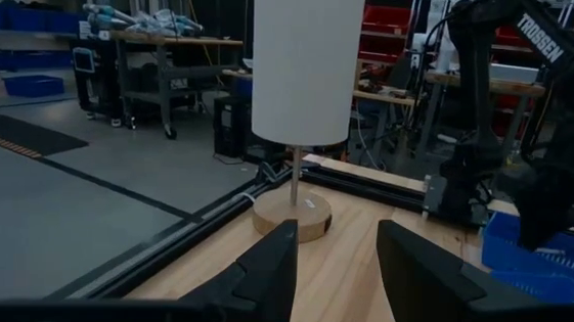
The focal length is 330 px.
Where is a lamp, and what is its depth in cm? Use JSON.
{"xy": [306, 23], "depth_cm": 42.4}
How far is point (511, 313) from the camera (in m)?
0.05
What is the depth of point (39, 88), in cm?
440.9
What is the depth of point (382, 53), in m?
3.75
